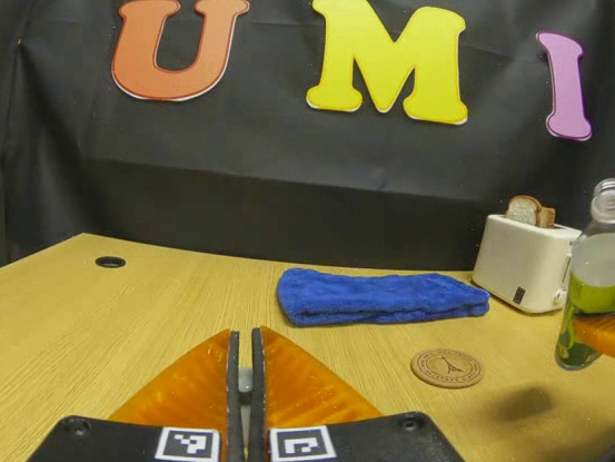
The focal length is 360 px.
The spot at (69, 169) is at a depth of 25.6 in.
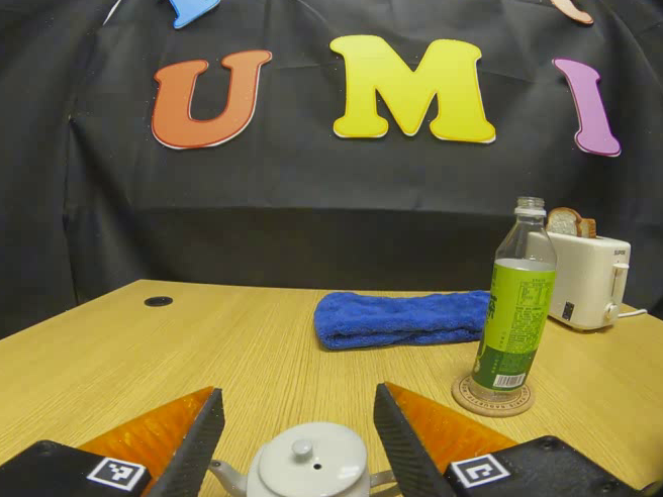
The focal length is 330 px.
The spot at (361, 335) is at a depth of 15.3 in.
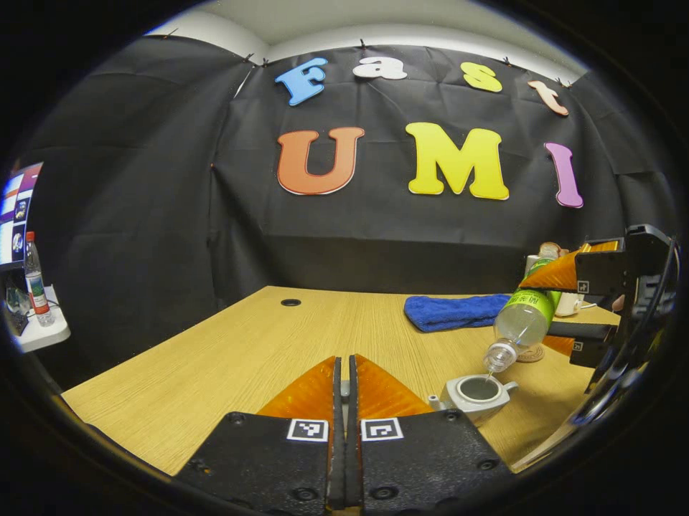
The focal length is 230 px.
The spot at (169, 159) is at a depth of 20.9 in.
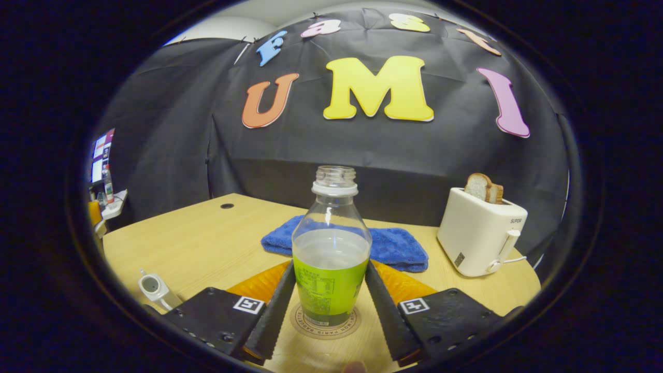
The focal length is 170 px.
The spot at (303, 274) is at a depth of 4.2 in.
